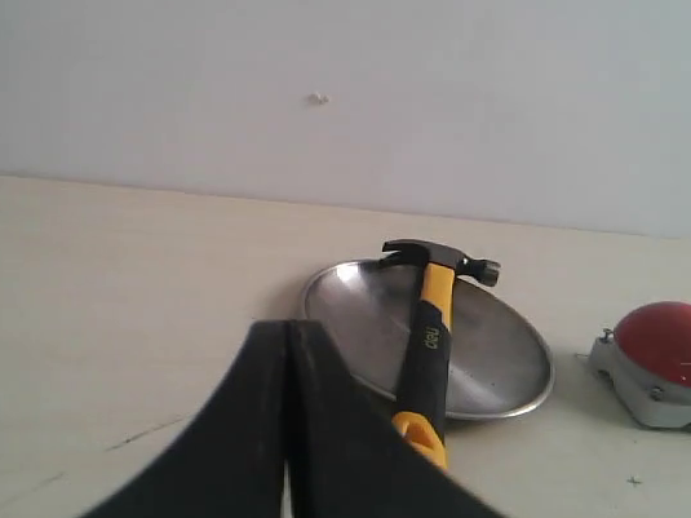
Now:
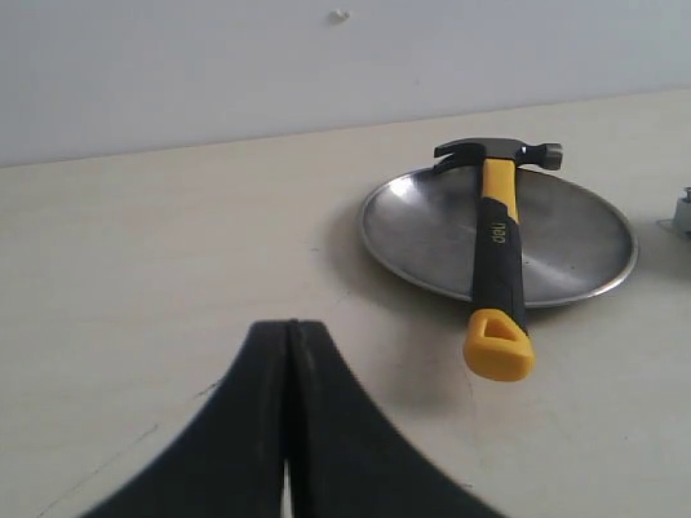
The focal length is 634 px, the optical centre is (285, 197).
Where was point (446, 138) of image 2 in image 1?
[395, 235]
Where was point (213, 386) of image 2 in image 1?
[127, 442]
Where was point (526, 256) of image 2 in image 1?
[452, 365]
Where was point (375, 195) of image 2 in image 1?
[320, 276]
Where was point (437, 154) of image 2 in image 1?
[385, 248]
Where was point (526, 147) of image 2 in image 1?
[467, 260]
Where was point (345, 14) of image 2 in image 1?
[324, 99]
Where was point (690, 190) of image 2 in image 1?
[608, 331]
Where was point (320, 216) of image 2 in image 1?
[264, 286]
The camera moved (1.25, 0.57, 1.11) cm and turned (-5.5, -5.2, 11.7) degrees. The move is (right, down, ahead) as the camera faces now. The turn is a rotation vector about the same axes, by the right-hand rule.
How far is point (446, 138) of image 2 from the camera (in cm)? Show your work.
Same point in image 1: (395, 235)
Lens distortion: small
Corrected for the turn = (395, 235) rotated by (5.5, 5.2, -11.7) degrees = (454, 145)
Shift in x = 454 - 446 = 8 px, too small to triangulate
Depth by eye ≈ 66.9 cm
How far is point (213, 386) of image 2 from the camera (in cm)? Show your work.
Same point in image 1: (127, 442)
Lens distortion: small
Corrected for the turn = (127, 442) rotated by (5.5, 5.2, -11.7) degrees = (235, 391)
Shift in x = 235 - 213 = 22 px
Pixels from centre = 235 - 285 = -50 px
Depth = (focal length * move right - pixels from centre * move ahead) / shift = (634 * 1.25 - (-50) * 1.11) / 22 = (792.5 - (-55.5)) / 22 = 848 / 22 = 38.5 cm
